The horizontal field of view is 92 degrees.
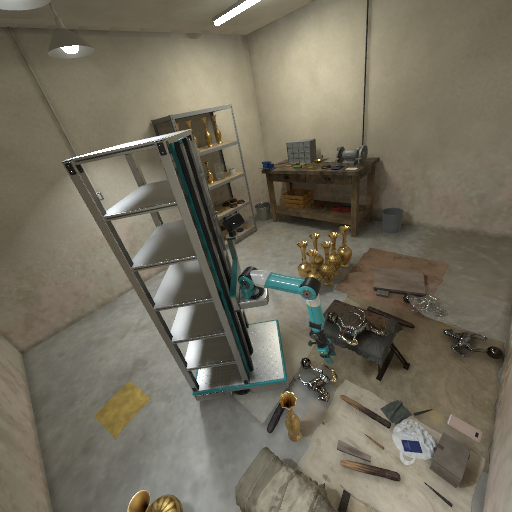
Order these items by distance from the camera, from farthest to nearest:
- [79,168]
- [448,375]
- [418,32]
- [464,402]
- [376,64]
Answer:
[376,64] → [418,32] → [448,375] → [464,402] → [79,168]

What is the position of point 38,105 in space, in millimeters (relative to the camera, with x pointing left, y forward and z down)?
(1939, 2182, -1342)

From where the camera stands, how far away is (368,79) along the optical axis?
9.179ft

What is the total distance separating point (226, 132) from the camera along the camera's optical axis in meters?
3.656

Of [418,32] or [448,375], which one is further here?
[418,32]

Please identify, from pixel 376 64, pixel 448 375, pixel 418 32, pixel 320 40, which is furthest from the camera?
pixel 320 40

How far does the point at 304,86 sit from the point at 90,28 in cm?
243.3

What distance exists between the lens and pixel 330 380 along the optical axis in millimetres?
1668

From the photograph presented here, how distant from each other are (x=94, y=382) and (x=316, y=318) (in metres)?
1.991

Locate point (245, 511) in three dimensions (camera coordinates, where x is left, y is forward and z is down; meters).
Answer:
(0.047, 1.089, 1.137)

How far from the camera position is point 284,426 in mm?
1518

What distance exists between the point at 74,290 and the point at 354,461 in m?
2.998

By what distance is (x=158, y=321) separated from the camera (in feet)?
4.338

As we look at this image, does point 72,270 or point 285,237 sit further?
point 285,237

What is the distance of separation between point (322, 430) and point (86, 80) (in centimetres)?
354.1

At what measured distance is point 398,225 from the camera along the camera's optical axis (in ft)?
10.198

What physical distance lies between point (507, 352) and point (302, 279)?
1.516m

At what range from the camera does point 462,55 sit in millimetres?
2239

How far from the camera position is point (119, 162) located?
107.95 inches

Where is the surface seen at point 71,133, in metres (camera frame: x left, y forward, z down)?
(1.800, 2.388, -1.195)

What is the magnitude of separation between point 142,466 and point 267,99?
4.425 metres

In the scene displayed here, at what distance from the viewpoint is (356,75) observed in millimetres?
2856
